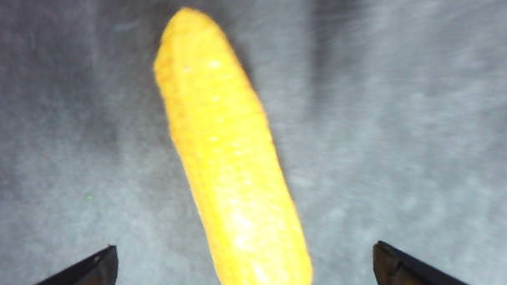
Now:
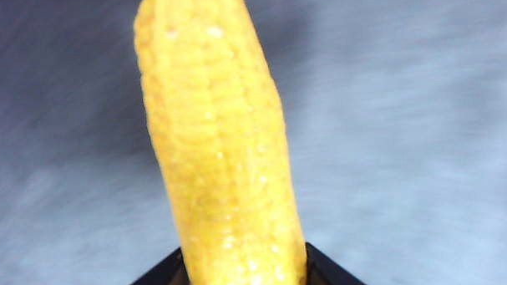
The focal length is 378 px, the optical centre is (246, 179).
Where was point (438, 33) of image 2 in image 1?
[487, 67]
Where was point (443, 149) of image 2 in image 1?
[481, 169]
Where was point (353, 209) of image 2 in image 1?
[399, 215]
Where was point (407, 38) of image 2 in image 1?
[460, 69]
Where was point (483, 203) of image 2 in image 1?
out of view
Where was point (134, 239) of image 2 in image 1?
hidden
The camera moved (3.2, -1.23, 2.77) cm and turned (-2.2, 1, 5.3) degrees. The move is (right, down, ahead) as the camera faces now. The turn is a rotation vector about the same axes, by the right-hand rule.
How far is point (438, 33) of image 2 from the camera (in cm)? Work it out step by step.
In image 1: (487, 67)
Lens distortion: small
With the camera's turn undone = (487, 67) rotated by (2.2, -1, -5.3) degrees = (469, 31)
Parallax in x = 469 - 438 = 31 px
Pixels from centre = 469 - 246 = 223 px
Depth = (focal length * move right - pixels from centre * move ahead) / parallax = (378 * 3.2 - 223 * 2.77) / 31 = (1209.6 - 617.71) / 31 = 591.89 / 31 = 19.1 cm
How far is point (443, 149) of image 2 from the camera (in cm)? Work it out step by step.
In image 1: (481, 169)
Lens distortion: small
With the camera's turn undone = (481, 169) rotated by (2.2, -1, -5.3) degrees = (470, 133)
Parallax in x = 470 - 443 = 27 px
Pixels from centre = 470 - 246 = 224 px
Depth = (focal length * move right - pixels from centre * move ahead) / parallax = (378 * 3.2 - 224 * 2.77) / 27 = (1209.6 - 620.48) / 27 = 589.12 / 27 = 21.8 cm
